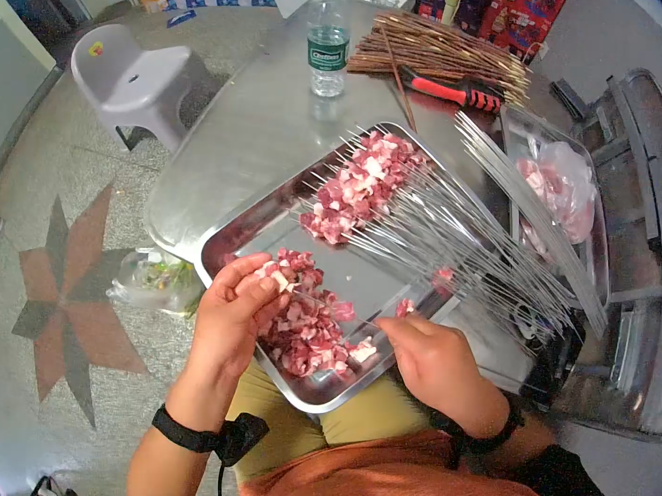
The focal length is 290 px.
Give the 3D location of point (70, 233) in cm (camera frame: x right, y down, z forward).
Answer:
(-119.6, -9.1, 93.3)

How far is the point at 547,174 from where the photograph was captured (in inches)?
13.93

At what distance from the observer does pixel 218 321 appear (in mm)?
233

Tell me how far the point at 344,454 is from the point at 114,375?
3.116ft

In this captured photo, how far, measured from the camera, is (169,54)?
882 mm

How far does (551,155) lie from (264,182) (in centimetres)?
47.0

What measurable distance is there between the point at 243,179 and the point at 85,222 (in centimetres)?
107.7

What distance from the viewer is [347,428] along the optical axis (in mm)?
393

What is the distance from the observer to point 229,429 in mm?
243

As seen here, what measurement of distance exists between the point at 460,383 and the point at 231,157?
43.2 centimetres

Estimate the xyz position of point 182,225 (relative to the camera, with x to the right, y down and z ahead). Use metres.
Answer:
(-0.219, -0.037, 0.389)

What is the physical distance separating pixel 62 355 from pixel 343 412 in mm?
1255

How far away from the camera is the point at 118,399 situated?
0.744 meters

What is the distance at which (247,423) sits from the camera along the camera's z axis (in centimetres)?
25.4

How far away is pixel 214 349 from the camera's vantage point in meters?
0.220

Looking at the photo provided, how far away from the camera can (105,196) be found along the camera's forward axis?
3.140 ft

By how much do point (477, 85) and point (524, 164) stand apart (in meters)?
0.199

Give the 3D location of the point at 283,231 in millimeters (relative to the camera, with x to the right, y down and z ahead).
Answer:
(-65, -22, 391)
